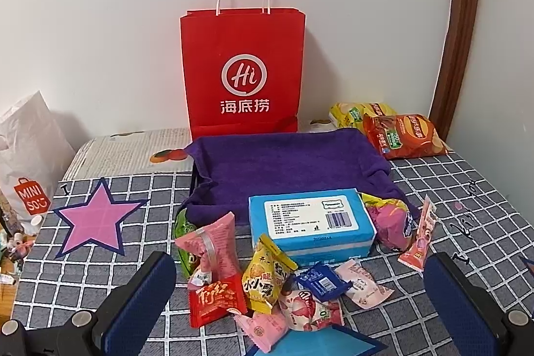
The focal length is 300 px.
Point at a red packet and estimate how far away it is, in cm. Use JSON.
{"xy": [220, 297], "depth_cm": 30.5}
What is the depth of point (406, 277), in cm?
38.1
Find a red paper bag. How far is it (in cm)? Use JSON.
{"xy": [242, 58], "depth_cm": 51.4}
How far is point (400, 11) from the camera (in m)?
0.66
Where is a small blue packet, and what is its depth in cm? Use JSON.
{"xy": [320, 277], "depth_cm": 34.3}
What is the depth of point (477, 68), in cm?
69.1
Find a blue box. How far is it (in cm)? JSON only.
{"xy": [315, 227], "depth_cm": 37.0}
